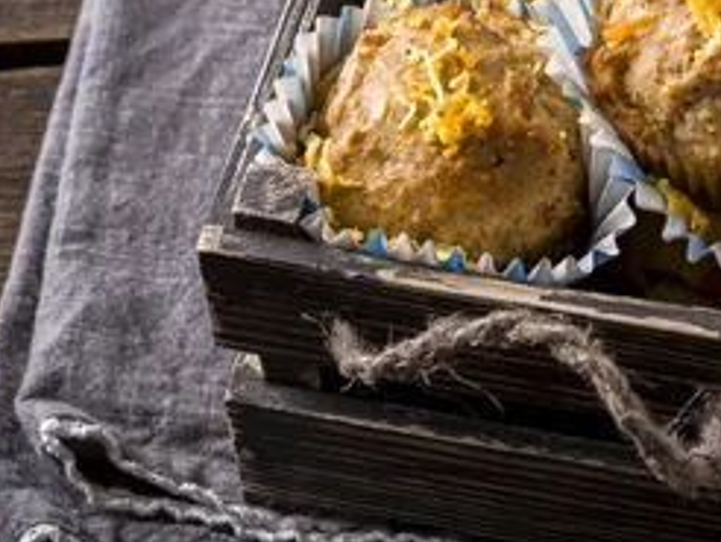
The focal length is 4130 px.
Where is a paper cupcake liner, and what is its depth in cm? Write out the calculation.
Location: (402, 247)
Edges: (274, 92), (614, 256)
Size in the image = sqrt((614 - 274)^2 + (256 - 92)^2) = 377 px
Real size ≈ 7.6 cm
Distance from the camera = focal length * real size / size in the image = 4130 * 7.6 / 377 = 83.3 cm
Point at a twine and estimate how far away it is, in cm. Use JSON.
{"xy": [590, 364], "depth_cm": 79.1}
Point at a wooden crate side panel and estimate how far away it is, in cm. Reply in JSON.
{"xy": [631, 332], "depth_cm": 80.0}
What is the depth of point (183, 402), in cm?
92.4
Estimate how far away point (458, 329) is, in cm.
79.6
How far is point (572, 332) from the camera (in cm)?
79.2
